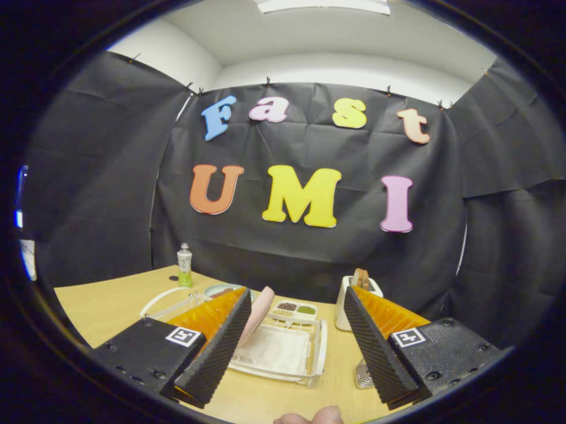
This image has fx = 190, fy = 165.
range to the bowl near 218,289: 70 centimetres
the small divided dish near 295,310 to the bowl near 218,289 dist: 34 centimetres
deeper object, the bottle near 184,266 vs the spot at 262,241: the spot at 262,241
